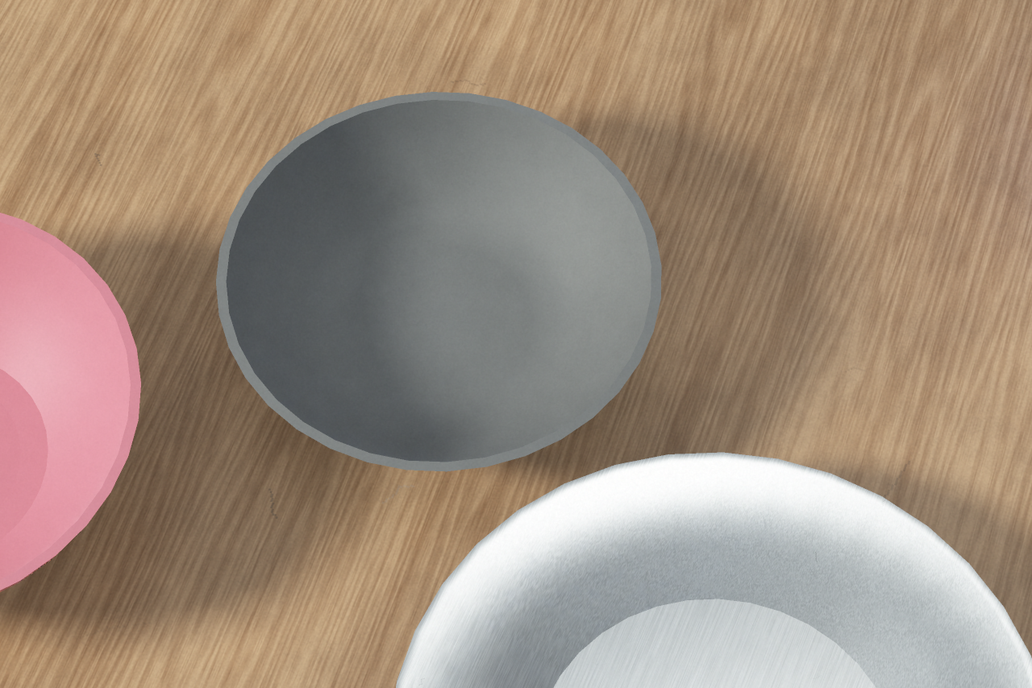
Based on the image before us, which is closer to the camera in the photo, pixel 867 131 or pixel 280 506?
pixel 280 506

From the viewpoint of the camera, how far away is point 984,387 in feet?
2.623

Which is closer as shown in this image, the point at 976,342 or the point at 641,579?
the point at 641,579

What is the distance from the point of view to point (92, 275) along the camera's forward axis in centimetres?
77.2

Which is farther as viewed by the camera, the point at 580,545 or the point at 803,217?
the point at 803,217

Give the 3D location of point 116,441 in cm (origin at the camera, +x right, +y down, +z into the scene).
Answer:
(-11.3, 2.7, 75.3)

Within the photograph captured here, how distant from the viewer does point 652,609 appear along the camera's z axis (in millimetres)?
758

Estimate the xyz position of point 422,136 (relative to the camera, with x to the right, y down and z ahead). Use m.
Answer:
(-0.029, -0.064, 0.817)

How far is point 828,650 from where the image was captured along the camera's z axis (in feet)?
2.467

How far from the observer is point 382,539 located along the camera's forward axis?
0.773 metres

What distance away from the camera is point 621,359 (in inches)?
30.45

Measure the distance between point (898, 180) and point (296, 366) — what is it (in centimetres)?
20.0

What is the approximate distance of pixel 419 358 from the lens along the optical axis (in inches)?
31.44

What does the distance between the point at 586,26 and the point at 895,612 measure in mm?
229

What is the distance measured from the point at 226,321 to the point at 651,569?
0.142 meters

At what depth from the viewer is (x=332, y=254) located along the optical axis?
81.3cm

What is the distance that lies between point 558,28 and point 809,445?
17.0 centimetres

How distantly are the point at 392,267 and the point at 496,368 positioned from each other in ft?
0.157

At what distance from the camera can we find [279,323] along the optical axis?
0.794 m

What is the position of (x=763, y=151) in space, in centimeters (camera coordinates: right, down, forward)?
(7.8, -6.1, 84.2)

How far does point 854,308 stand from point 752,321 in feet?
0.104
